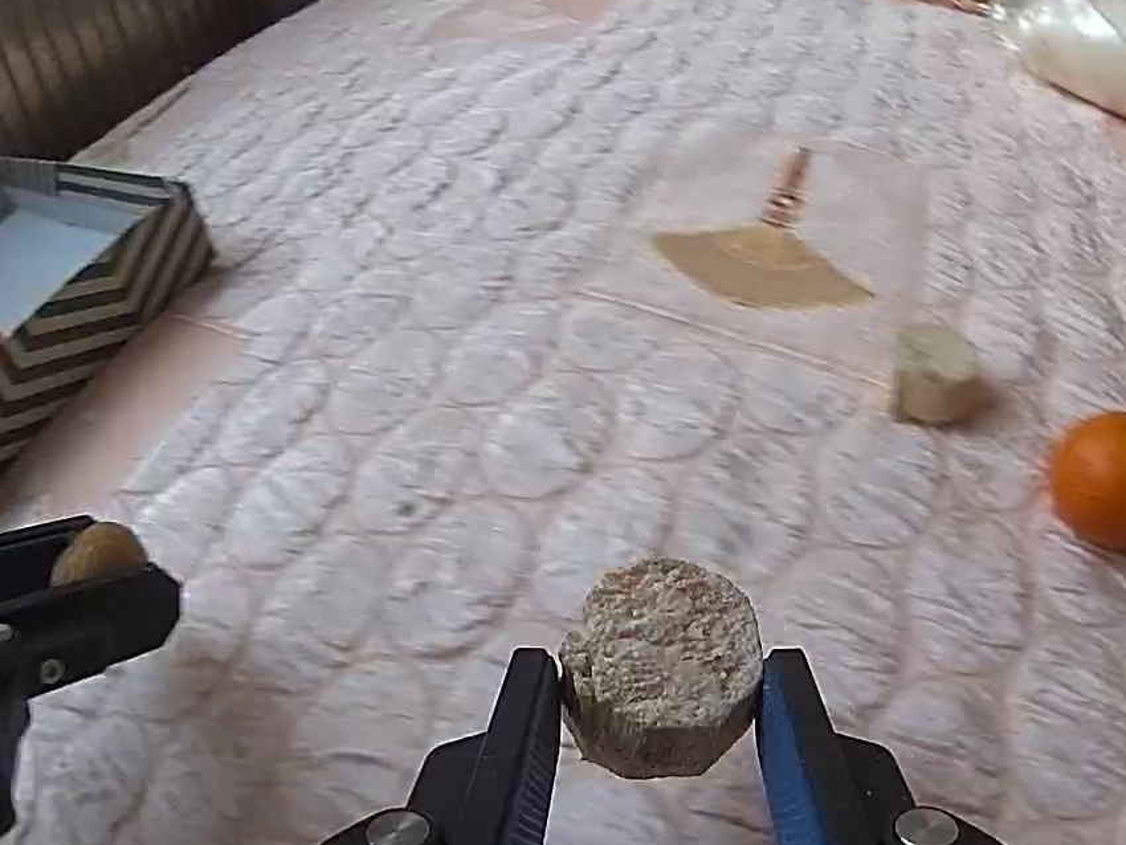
<question>Which border of the frame, right or left, lies nearest the orange @ column 1110, row 469?</question>
<answer>right</answer>
<question>Suppose a robot labels objects in order along a horizontal pass, and the pale crumbly round chunk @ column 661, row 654 gets an earlier label than the orange @ column 1110, row 469. Did it start at the left or right?</question>
<answer>left</answer>
<question>If the picture were mirrored top-to-bottom, would the orange @ column 1110, row 469 then sit nearer the top edge than the pale crumbly round chunk?</question>
<answer>no</answer>
